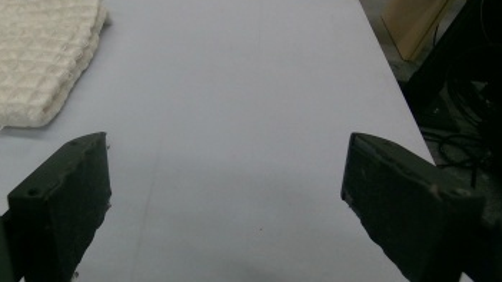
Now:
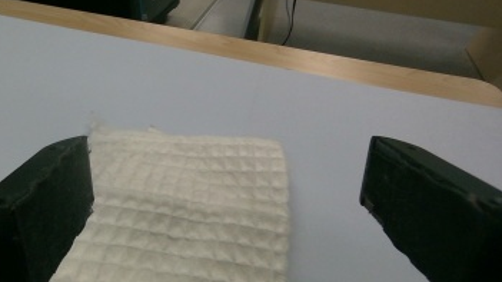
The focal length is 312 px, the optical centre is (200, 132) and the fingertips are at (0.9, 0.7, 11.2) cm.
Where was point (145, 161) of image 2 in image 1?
out of view
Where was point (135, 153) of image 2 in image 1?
out of view
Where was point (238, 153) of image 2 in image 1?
out of view
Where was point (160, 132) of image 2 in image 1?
out of view
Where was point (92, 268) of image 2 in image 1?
out of view
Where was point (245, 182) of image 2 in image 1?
[56, 17]
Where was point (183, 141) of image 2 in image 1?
out of view
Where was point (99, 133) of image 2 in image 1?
out of view
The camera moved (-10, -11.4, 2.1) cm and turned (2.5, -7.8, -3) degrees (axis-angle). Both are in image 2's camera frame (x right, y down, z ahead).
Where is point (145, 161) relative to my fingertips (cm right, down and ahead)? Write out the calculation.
Same point in image 1: out of view, so can't triangulate
Depth by eye: about 23.5 cm
Right of the camera = (x - centre x) * depth / focal length = (145 - 200) * 23.5 / 312 = -4.1 cm
Down from the camera = (y - centre y) * depth / focal length = (161 - 132) * 23.5 / 312 = 2.2 cm
Offset = (right, down, depth) - fingertips = (-4.1, 2.2, 23.5) - (0.9, 0.7, 11.2) = (-5.0, 1.5, 12.3) cm
Between the fingers? no
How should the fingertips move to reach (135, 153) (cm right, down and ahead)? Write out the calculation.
Same point in image 1: out of view, so can't triangulate
Depth by eye: about 24.0 cm
Right of the camera = (x - centre x) * depth / focal length = (135 - 200) * 24.0 / 312 = -5.0 cm
Down from the camera = (y - centre y) * depth / focal length = (153 - 132) * 24.0 / 312 = 1.6 cm
Offset = (right, down, depth) - fingertips = (-5.0, 1.6, 24.0) - (0.9, 0.7, 11.2) = (-5.9, 0.9, 12.8) cm
Between the fingers? no
